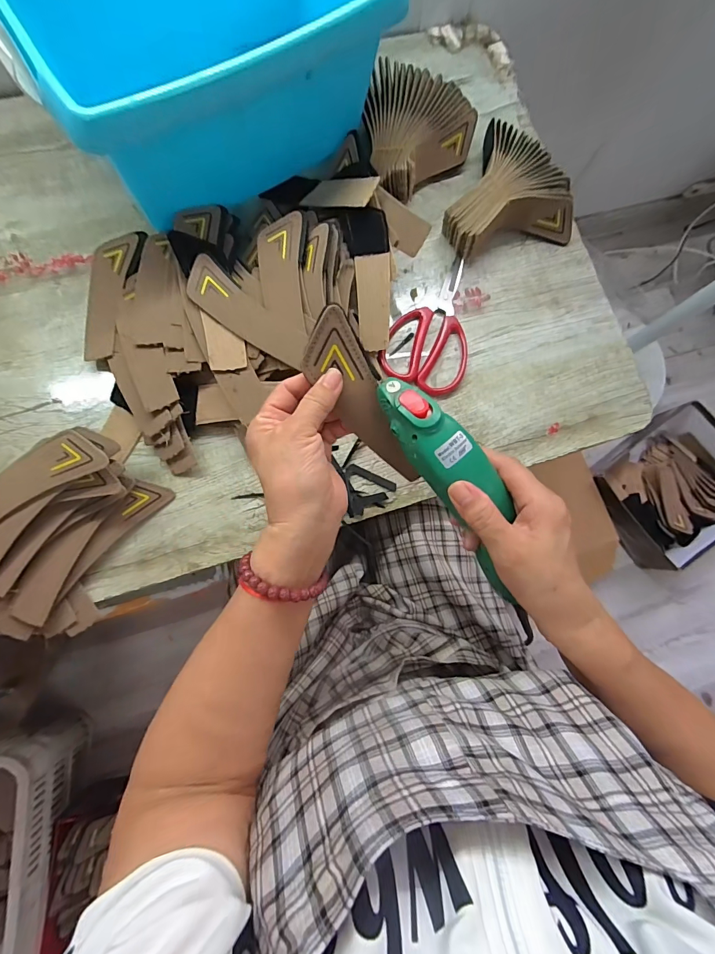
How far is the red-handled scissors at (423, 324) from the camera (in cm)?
46.0
